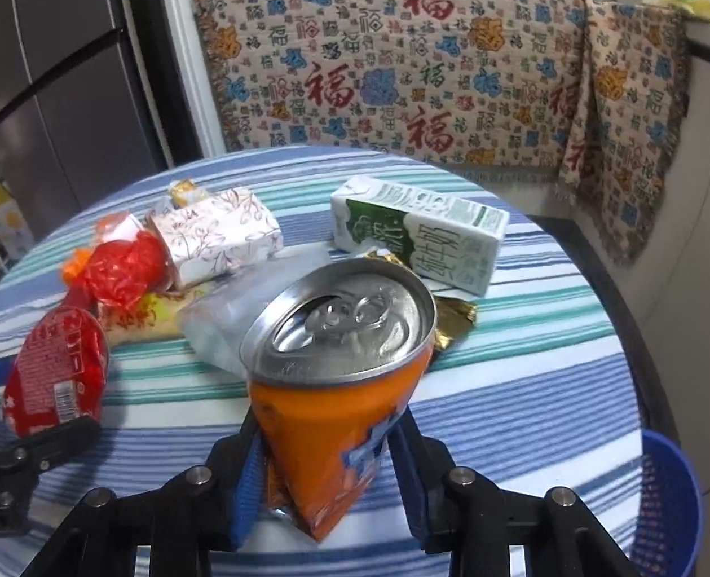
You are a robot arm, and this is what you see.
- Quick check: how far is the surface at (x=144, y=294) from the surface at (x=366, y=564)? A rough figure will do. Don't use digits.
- One hundred ninety-five millimetres.
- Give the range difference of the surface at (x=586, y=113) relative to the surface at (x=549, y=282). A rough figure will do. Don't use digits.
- Four hundred seventeen millimetres.
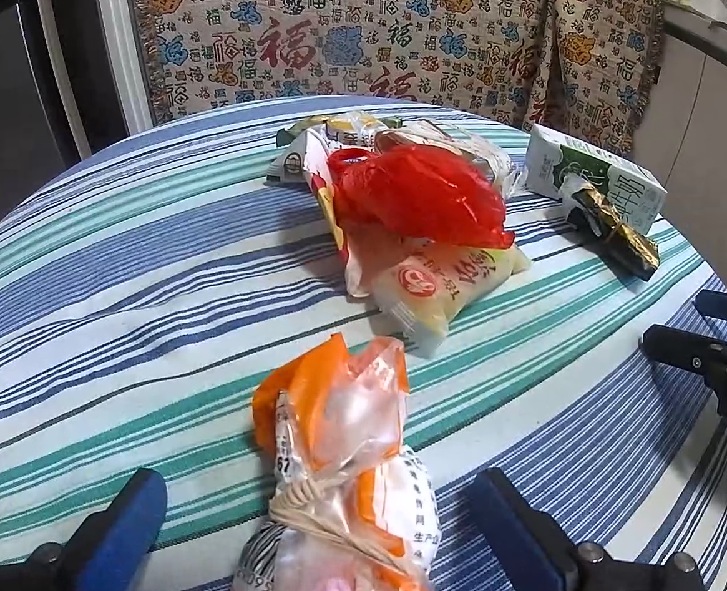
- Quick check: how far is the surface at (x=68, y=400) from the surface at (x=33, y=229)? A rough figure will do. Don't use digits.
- One hundred eighty-six millimetres.
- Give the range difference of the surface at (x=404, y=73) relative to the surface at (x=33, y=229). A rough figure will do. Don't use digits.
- Five hundred ninety-five millimetres.
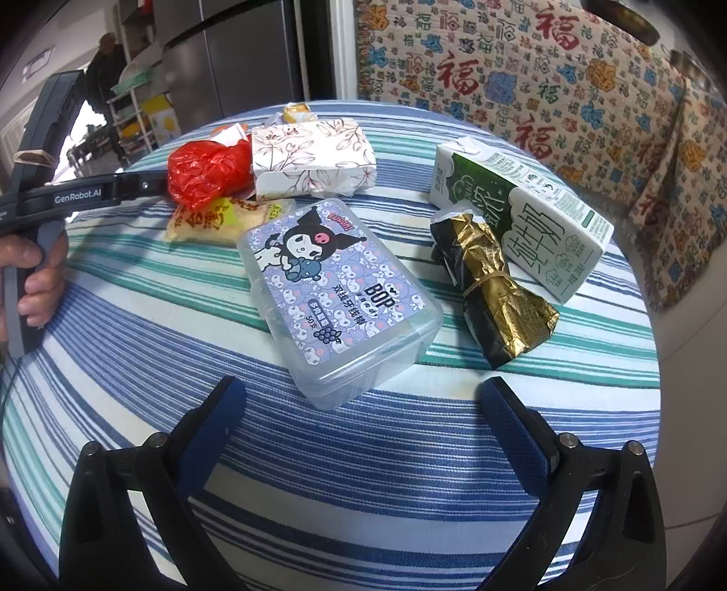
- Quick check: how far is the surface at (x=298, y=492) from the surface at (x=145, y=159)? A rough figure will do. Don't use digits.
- Four hundred ninety-seven millimetres.
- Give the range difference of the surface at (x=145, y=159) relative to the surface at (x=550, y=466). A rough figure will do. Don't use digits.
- Two hundred fifty-seven millimetres.
